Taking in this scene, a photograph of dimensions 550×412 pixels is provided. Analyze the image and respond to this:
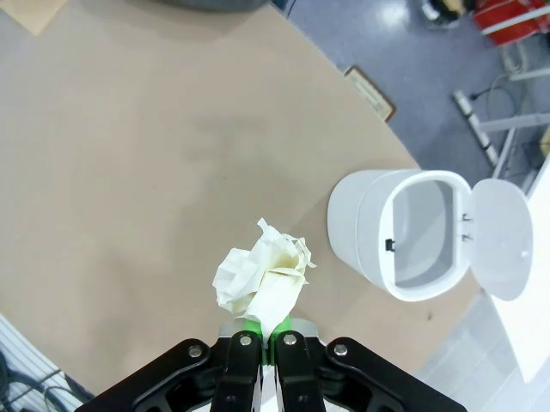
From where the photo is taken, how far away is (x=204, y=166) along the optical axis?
0.362 m

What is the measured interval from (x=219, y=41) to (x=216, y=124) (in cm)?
10.7

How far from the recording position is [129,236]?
0.356 m

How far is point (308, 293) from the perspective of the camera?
1.355 ft

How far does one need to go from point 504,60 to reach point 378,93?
4.099ft

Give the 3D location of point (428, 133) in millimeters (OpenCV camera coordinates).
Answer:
(765, -401, 1393)

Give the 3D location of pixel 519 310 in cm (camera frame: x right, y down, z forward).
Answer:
(55.9, 22.1, 53.0)

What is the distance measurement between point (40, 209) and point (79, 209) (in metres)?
0.062

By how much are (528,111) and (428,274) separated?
2.161 metres

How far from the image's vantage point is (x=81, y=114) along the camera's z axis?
12.64 inches

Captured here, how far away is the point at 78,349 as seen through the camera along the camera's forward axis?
14.15 inches

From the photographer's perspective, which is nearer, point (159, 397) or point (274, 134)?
point (159, 397)

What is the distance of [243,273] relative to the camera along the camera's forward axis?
0.135 metres

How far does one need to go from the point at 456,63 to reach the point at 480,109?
0.301 metres

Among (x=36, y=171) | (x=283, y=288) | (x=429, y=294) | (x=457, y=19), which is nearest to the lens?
(x=283, y=288)

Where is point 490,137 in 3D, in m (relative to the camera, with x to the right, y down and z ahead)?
(1.277, -0.451, 1.501)

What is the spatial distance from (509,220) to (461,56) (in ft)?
5.552

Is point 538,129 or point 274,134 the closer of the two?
point 274,134

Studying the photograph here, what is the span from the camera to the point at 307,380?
81mm

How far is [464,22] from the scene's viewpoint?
53.45 inches

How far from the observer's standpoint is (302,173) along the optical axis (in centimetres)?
38.7

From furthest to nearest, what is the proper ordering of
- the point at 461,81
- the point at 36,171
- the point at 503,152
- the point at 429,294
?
the point at 503,152
the point at 461,81
the point at 36,171
the point at 429,294

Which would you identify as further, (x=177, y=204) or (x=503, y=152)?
(x=503, y=152)
